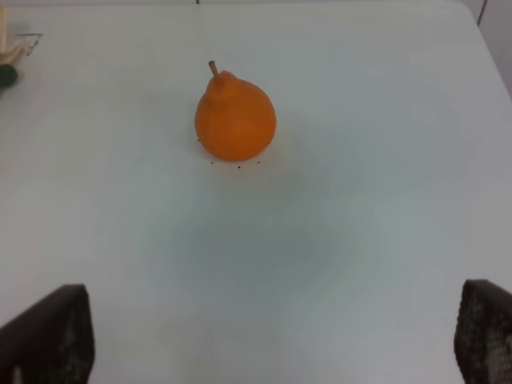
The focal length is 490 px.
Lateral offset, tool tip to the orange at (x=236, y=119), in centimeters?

1.2 cm to the left.

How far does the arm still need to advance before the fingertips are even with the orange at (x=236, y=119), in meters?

0.333 m.

